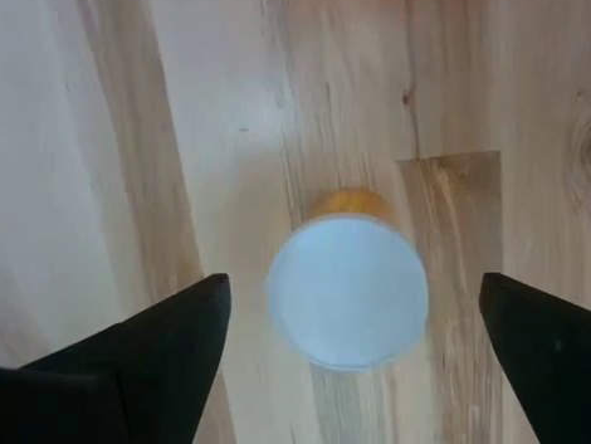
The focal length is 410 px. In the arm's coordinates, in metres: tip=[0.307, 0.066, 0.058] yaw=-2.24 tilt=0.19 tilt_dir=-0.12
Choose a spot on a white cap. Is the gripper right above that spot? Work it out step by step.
White cap: at (346, 281)
Where the gripper would land: (359, 292)
Gap right in the picture ≈ -0.002 m
Gap up in the picture ≈ 0.003 m
Picture right, in the arm's axes = (cos(yaw), sin(yaw)) = (cos(-2.24), sin(-2.24)) = (-0.620, -0.784)
Picture up, in the arm's axes = (-sin(yaw), cos(yaw)) = (0.784, -0.620)
Move = gap right · picture right + gap up · picture up = -0.002 · (-0.620, -0.784) + 0.003 · (0.784, -0.620) = (0.004, 0.000) m
New position = tip + move = (0.307, 0.066) + (0.004, 0.000) = (0.311, 0.066) m
Length of the move = √(0.004² + 0.000²) = 0.004 m
Lined up (within 0.02 m)? 0.004 < 0.02, so yes
